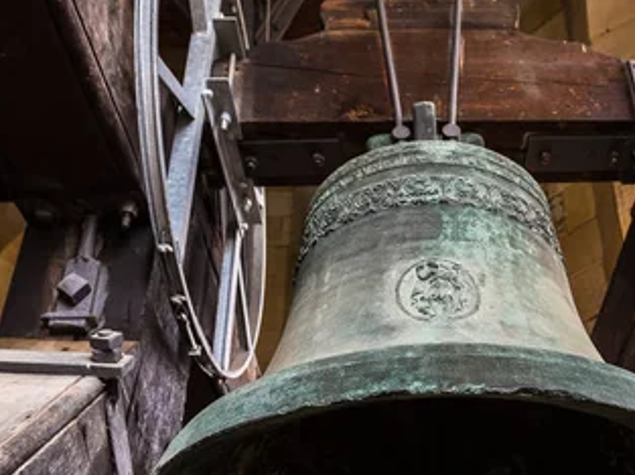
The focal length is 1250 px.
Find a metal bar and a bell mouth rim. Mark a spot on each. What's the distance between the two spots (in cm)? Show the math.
Metal bar: at (189, 141), depth ~ 283.4 cm
Bell mouth rim: at (498, 376), depth ~ 193.6 cm
Offset in the image plane ~ 85.3 cm
Depth offset = 283.4 - 193.6 = 89.8 cm
Total distance = sqrt(offset in the image plane**2 + depth offset**2) = sqrt(85.3**2 + 89.8**2) = 123.9 cm
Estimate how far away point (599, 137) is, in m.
3.234
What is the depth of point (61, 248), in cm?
277.5
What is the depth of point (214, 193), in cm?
327.9
